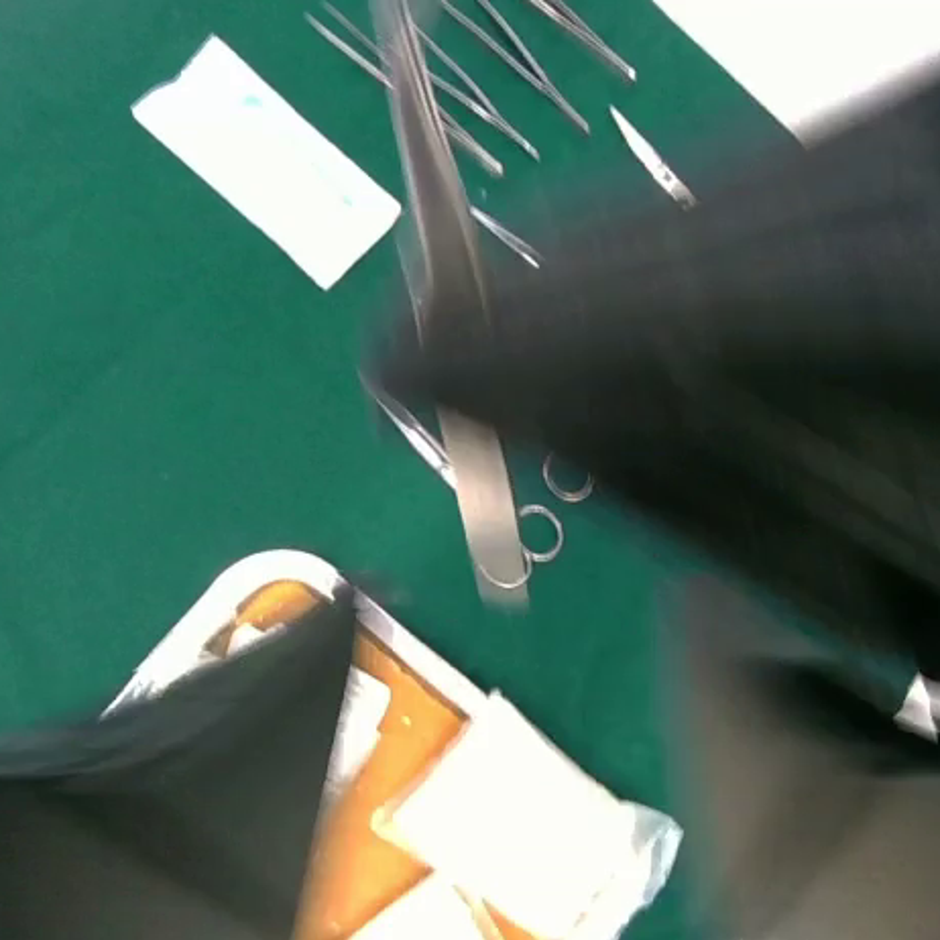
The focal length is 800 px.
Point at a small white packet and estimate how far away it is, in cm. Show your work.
Location: (218, 116)
Edge pixels: (176, 77), (365, 250)
Apparent size = sqrt((365 - 176)**2 + (250 - 77)**2) = 256 px
Physical size ~ 12.9 cm
Distance = focal length * physical size / apparent size = 800 * 12.9 / 256 = 40.3 cm
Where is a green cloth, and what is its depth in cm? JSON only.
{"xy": [137, 412], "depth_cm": 38.8}
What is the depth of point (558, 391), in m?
0.088
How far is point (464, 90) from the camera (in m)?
0.436
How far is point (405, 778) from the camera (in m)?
0.396
